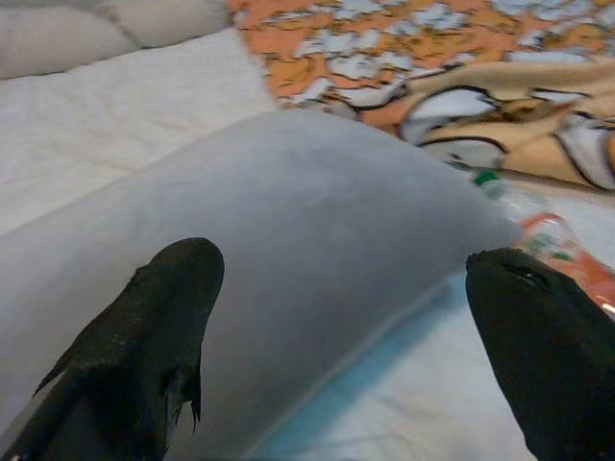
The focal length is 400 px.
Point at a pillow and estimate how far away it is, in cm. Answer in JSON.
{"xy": [336, 223], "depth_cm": 21.2}
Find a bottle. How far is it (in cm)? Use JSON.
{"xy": [548, 239], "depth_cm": 30.3}
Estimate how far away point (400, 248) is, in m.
0.23
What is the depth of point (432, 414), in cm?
26.0
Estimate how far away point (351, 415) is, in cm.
26.2
